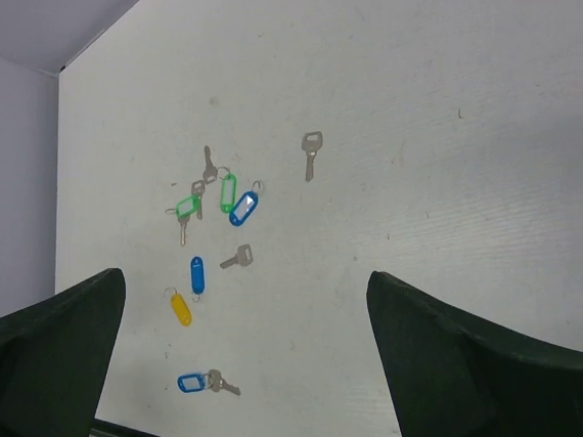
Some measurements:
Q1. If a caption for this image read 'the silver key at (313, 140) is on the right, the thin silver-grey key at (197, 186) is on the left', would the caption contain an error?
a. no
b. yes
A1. a. no

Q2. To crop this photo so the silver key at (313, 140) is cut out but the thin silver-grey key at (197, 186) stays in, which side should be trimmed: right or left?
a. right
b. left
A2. a. right

